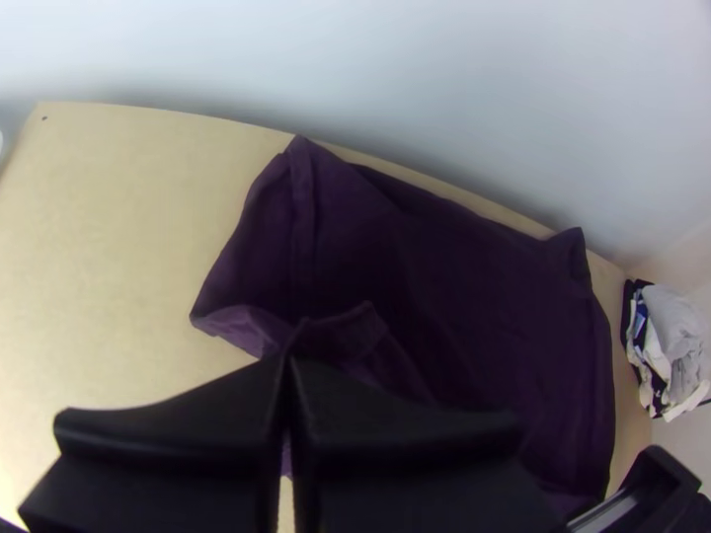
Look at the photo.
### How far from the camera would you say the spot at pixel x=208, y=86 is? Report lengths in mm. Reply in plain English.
The z-distance from the camera to the spot at pixel x=208, y=86 is 367 millimetres.

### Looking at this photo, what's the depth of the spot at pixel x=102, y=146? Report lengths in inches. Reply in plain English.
Looking through the camera, the spot at pixel x=102, y=146 is about 9.0 inches away.

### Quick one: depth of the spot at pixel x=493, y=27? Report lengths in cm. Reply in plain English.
The spot at pixel x=493, y=27 has a depth from the camera of 30.1 centimetres.

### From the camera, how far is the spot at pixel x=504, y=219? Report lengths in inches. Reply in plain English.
Relative to the camera, the spot at pixel x=504, y=219 sits at a depth of 16.7 inches.

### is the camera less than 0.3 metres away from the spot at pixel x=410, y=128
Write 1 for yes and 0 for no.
0

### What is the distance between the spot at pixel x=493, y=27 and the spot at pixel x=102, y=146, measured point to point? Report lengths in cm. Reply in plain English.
From the spot at pixel x=493, y=27 to the spot at pixel x=102, y=146 it is 43.3 centimetres.

